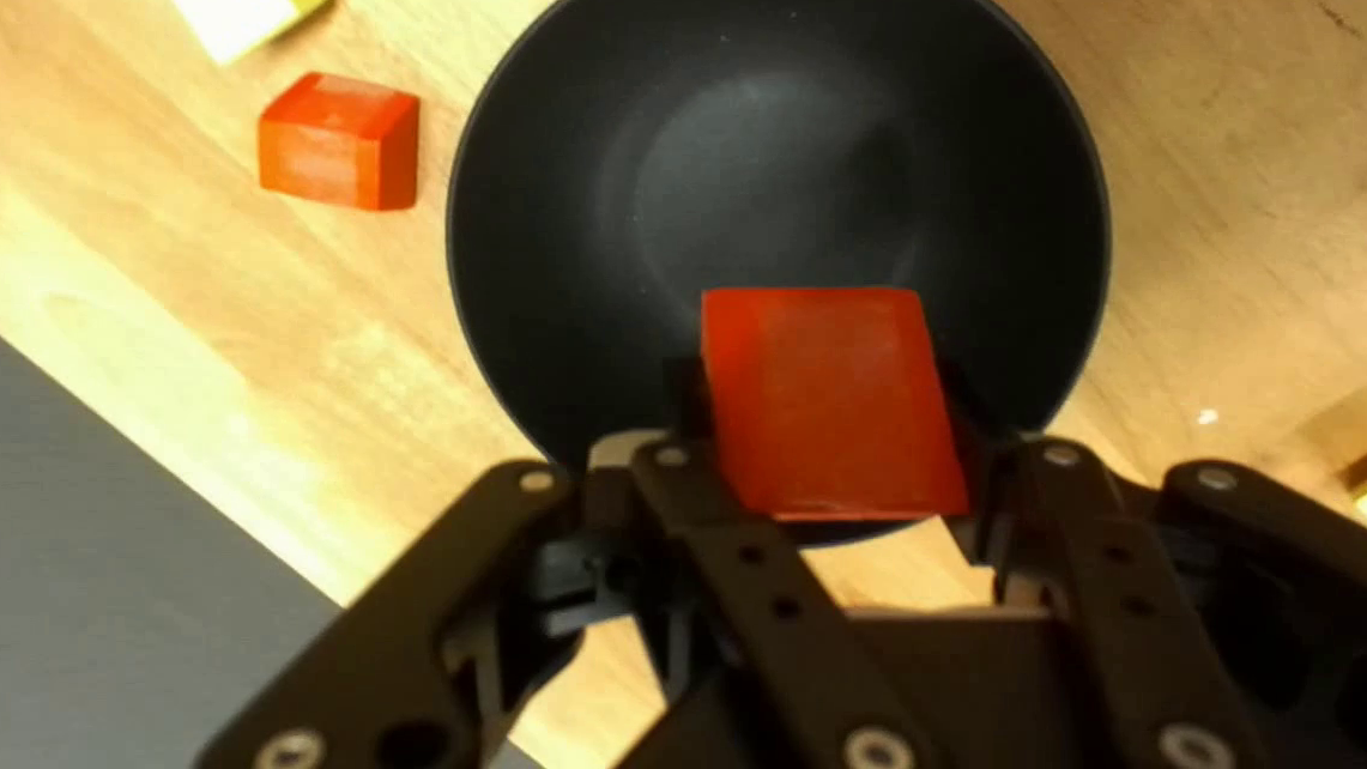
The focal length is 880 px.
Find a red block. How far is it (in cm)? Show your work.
Pixel: (835, 443)
Endpoints: (712, 405), (944, 402)
Span in the image = √((944 − 712)² + (405 − 402)²) = 232 px
Actual span ≈ 3.8 cm
Depth = focal length × actual span ÷ span in the image = 880 × 3.8 ÷ 232 = 14.4 cm
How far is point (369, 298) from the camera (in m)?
0.330
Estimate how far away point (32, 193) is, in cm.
33.7
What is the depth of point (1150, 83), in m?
0.251
